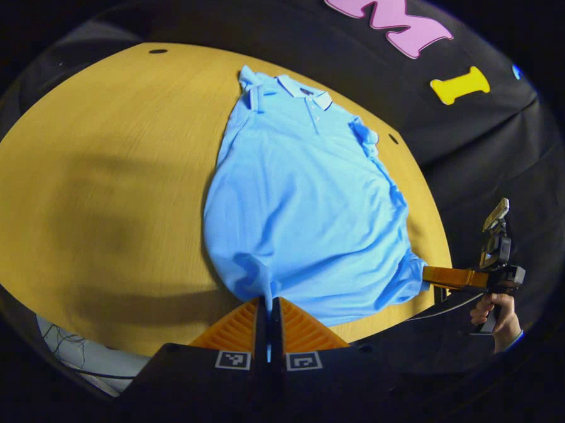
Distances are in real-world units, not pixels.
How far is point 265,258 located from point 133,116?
10.06 inches

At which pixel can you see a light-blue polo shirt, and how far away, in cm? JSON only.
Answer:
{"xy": [303, 200], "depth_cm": 24.3}

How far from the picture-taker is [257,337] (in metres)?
0.084

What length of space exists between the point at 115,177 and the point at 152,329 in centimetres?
15.8

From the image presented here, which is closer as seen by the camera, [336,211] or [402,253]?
[336,211]

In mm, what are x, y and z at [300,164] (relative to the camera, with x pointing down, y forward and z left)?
(-73, 272, -25)

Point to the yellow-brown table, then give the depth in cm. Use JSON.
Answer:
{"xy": [109, 187], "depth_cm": 13.6}

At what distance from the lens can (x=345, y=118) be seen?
47.0 cm

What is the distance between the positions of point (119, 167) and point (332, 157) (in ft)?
0.996

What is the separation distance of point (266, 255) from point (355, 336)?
174mm

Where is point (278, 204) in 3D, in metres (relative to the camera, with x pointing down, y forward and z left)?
(-0.008, 0.223, 0.005)

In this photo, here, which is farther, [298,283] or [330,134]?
[330,134]

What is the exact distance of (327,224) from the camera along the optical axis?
244 millimetres

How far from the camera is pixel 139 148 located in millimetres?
169

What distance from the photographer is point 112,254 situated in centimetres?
11.8

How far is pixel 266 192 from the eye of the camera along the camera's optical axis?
0.222 m

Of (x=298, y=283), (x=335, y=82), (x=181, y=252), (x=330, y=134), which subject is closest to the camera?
(x=181, y=252)

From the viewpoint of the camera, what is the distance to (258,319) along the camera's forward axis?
4.10 inches

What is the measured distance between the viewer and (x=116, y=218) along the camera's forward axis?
132 millimetres
